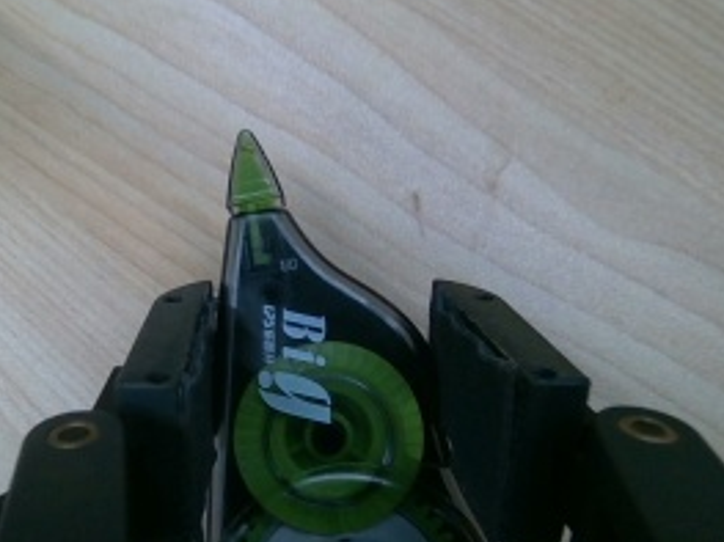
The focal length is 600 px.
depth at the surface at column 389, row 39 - 14.2 centimeters
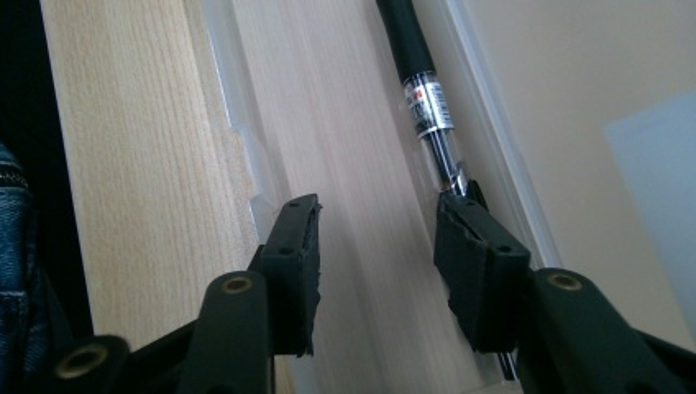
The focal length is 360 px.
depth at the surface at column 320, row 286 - 11.2 centimeters
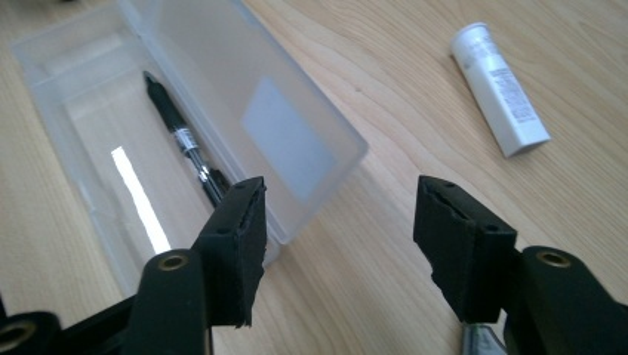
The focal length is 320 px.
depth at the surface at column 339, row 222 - 18.1 centimeters
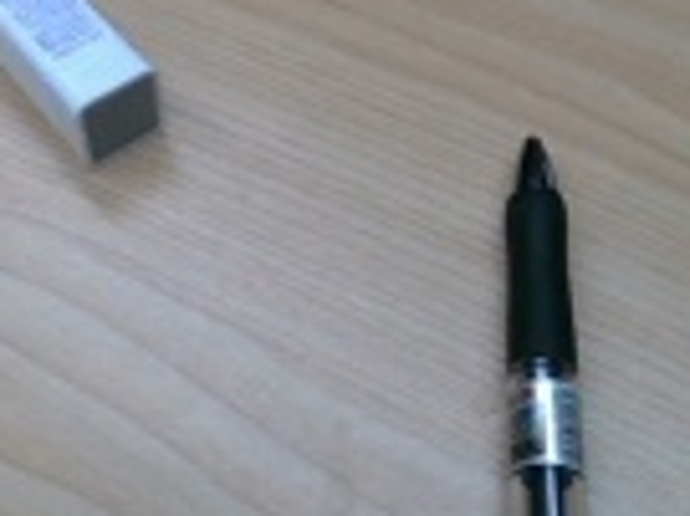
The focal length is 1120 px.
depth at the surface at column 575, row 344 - 20.1 centimeters
